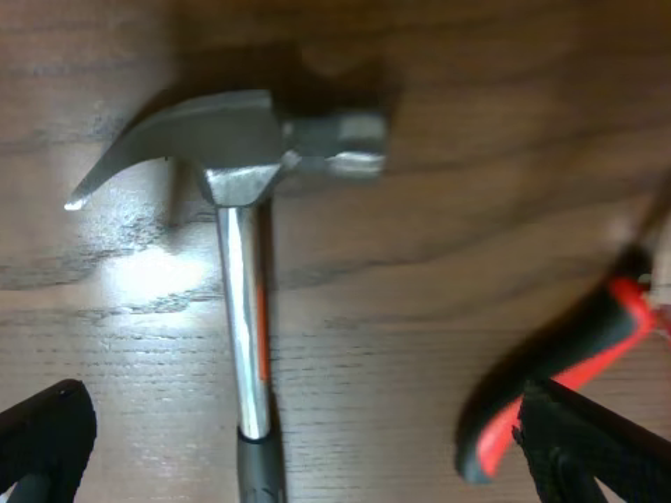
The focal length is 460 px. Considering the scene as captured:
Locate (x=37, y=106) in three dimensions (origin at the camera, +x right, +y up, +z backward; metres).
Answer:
(-0.066, 0.032, -0.094)

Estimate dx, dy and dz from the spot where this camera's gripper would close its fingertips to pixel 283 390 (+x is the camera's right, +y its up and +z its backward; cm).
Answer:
(-0.9, -1.0, -4.9)

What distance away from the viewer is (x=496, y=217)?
116 millimetres

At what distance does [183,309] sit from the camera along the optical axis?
0.410ft

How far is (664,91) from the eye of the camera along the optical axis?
103 millimetres

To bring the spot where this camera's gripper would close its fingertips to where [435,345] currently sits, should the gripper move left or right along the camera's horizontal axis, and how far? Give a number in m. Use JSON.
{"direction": "right", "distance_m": 0.037}

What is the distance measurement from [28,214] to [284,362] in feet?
0.265

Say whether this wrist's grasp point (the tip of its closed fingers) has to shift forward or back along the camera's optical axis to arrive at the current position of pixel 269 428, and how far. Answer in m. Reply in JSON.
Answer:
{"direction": "forward", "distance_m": 0.044}

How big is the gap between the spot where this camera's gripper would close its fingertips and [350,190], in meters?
0.053

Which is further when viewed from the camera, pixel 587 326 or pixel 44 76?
pixel 587 326

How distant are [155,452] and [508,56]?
0.530ft

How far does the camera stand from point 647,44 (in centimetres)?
9.7

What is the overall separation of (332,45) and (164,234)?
0.199 feet

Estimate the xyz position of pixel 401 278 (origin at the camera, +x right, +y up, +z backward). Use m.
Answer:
(0.017, -0.007, -0.124)

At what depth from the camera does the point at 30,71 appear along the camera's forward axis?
9.1 centimetres

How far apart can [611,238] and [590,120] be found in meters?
0.033

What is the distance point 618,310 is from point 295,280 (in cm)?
8.4

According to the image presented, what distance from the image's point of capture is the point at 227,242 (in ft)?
0.340

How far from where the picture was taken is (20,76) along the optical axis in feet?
0.298

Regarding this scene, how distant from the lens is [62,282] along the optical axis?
0.387ft

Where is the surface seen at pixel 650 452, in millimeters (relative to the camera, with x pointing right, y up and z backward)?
(43, -28, -66)

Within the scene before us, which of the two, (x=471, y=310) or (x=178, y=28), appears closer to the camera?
(x=178, y=28)

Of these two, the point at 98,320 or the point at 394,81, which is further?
the point at 98,320

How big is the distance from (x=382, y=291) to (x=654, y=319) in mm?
69

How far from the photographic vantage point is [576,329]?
0.431 feet
